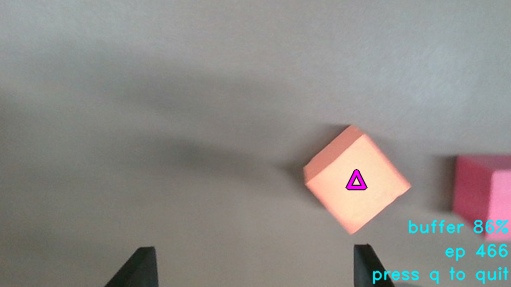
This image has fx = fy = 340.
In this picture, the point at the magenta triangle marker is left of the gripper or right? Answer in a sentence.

To line up with the point at the magenta triangle marker, the gripper must shift right.

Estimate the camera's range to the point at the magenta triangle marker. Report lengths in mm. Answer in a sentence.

The z-distance from the camera to the point at the magenta triangle marker is 267 millimeters.

